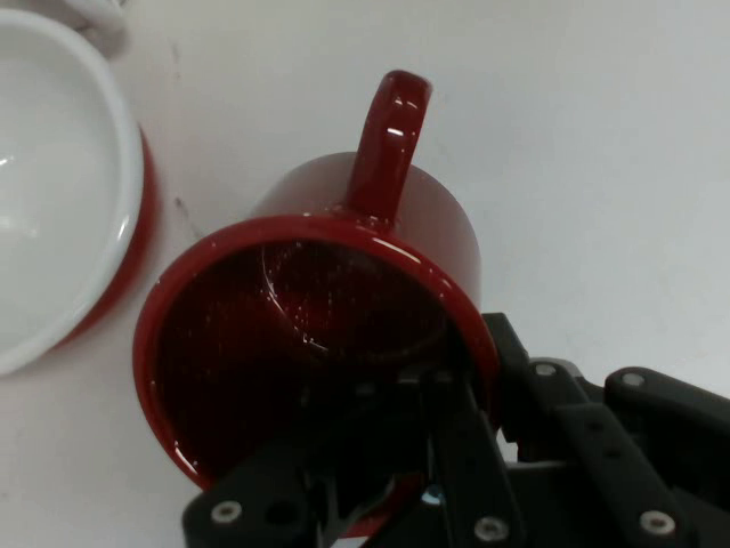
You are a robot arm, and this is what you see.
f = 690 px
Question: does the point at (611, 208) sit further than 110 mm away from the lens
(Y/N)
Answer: Y

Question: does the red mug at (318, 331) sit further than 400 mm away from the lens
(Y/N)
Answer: N

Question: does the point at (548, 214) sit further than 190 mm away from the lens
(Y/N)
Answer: Y

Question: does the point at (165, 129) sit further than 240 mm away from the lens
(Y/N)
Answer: Y

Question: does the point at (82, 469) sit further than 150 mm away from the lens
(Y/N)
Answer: Y

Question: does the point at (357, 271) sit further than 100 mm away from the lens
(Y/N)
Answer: Y

